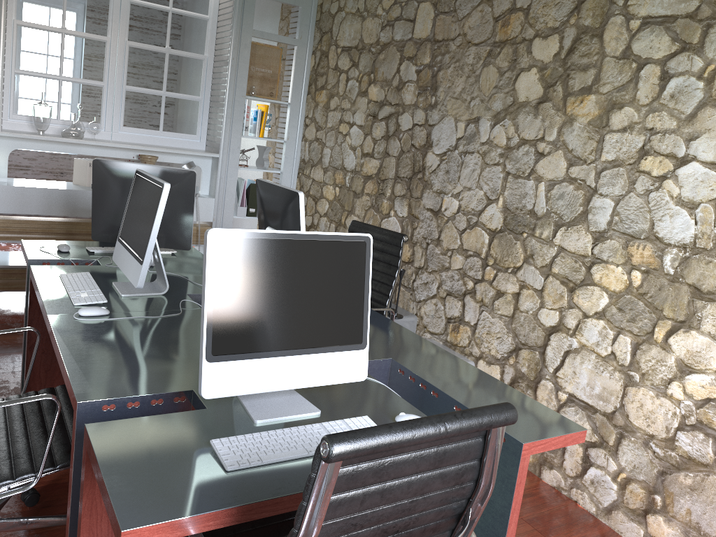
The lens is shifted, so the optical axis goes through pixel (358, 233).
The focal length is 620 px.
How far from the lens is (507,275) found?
3.16 m

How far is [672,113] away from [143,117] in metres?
3.77

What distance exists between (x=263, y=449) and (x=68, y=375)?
2.12 feet

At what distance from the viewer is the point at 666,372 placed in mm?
2442

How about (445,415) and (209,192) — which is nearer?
(445,415)

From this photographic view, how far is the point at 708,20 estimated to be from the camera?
235 centimetres

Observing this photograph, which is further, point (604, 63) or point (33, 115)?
point (33, 115)

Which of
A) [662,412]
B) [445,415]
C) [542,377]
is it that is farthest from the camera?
[542,377]

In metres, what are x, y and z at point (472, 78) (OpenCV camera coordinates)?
(0.63, -0.86, 3.44)

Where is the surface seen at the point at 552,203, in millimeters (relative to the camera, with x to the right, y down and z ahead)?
(925, -147, 2951)

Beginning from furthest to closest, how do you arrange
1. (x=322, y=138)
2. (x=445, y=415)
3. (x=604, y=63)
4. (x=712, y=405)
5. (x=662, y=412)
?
(x=322, y=138) → (x=604, y=63) → (x=662, y=412) → (x=712, y=405) → (x=445, y=415)

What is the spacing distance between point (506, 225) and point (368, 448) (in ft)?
7.77

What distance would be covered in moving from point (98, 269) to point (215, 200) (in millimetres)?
2103

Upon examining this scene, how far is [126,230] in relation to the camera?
8.65 ft

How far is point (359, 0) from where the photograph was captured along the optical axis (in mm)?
4452

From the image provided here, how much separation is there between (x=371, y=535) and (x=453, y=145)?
8.87 ft

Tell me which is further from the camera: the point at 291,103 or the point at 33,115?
the point at 291,103

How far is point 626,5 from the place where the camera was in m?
2.64

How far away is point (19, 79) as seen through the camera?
4328 mm

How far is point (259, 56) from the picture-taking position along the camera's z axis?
16.3 feet

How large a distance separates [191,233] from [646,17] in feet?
7.50

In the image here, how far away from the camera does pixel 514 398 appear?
1.97m

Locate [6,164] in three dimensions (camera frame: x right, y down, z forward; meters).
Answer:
(-2.41, -0.47, 4.25)
